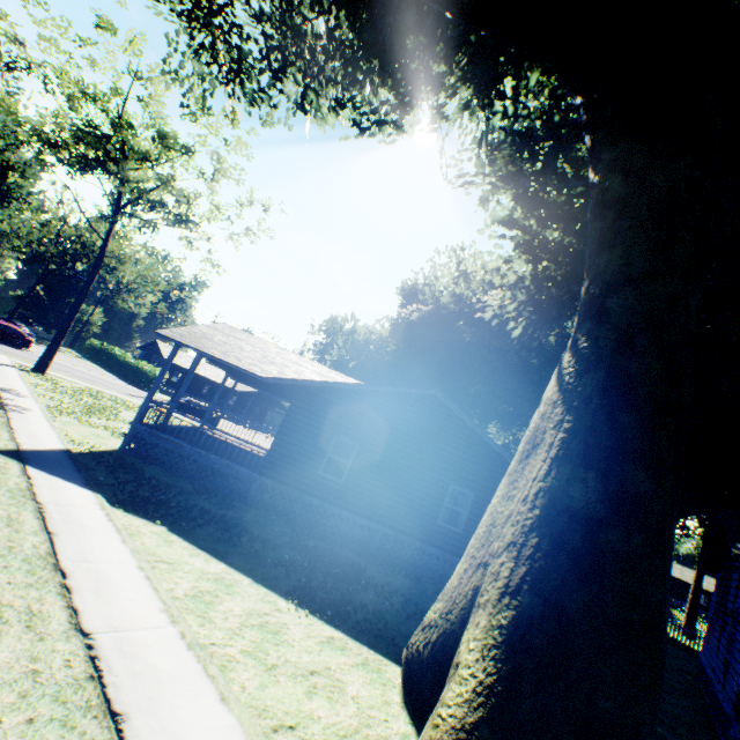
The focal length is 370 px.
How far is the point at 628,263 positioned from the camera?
6488 mm

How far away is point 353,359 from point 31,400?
801 inches

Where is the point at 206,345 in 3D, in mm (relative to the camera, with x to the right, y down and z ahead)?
(-6519, -990, 14742)

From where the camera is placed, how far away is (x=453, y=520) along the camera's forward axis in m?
20.1

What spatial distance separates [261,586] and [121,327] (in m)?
88.4

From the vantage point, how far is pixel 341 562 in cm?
1141

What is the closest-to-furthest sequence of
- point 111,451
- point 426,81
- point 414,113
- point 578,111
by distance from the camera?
point 578,111 < point 111,451 < point 426,81 < point 414,113

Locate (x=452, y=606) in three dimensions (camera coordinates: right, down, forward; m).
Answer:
(1.33, 3.81, 5.96)

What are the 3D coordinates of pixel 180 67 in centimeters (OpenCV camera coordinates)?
(-936, -1498, 1833)

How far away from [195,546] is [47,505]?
293cm

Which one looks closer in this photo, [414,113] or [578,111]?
[578,111]

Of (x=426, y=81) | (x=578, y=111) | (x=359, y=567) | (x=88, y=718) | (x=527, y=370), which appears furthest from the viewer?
(x=527, y=370)

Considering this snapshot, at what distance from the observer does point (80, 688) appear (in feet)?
12.4

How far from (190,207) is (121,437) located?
15.5m

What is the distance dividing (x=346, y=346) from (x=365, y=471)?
16.7 metres

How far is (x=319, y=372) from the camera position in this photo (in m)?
18.2

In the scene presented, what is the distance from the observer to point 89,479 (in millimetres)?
9336

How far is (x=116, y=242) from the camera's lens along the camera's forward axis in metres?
26.5

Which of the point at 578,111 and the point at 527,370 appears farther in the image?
the point at 527,370

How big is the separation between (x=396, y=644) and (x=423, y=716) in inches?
84.8

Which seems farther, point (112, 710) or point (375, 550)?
point (375, 550)

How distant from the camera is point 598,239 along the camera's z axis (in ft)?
23.4

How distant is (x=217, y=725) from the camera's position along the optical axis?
402 cm
